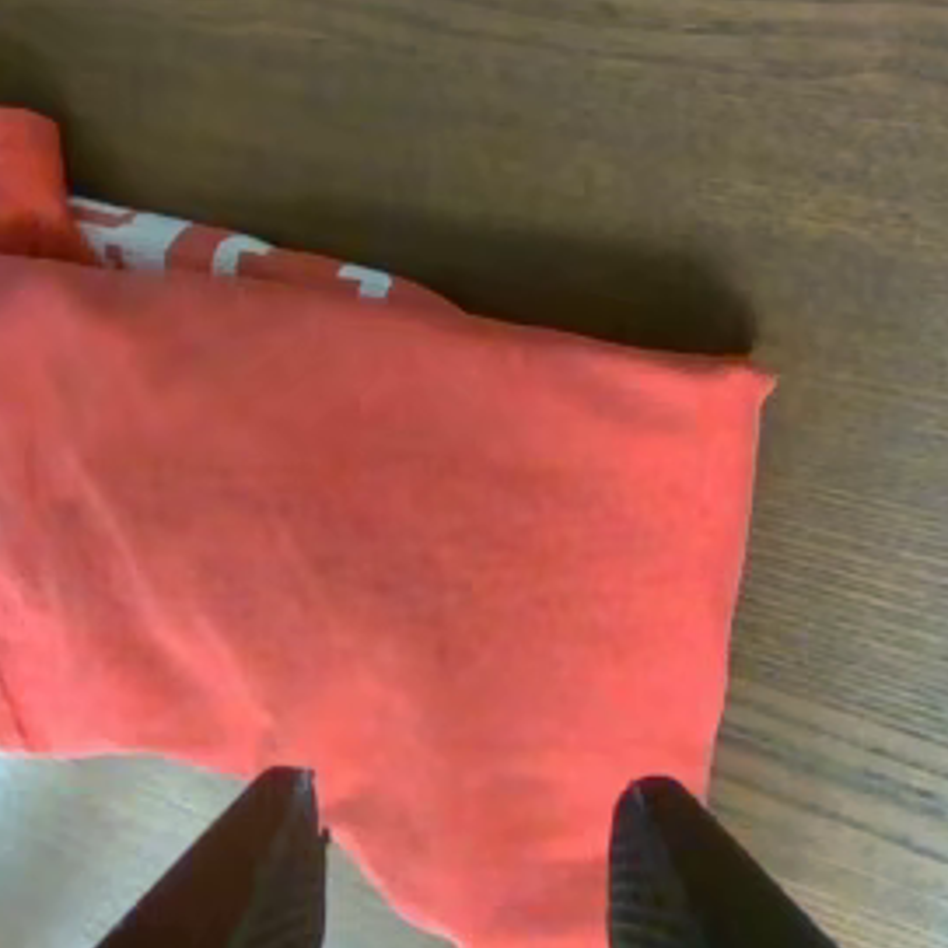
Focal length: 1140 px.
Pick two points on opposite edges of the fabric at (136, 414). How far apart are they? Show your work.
Physical size ≈ 15.3 cm
Endpoints: (19, 751), (200, 232)
Size in the image = sqrt((200 - 19)^2 + (751 - 232)^2) = 550 px
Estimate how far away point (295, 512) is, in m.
0.27
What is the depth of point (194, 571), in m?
0.28
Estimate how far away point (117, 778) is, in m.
0.36
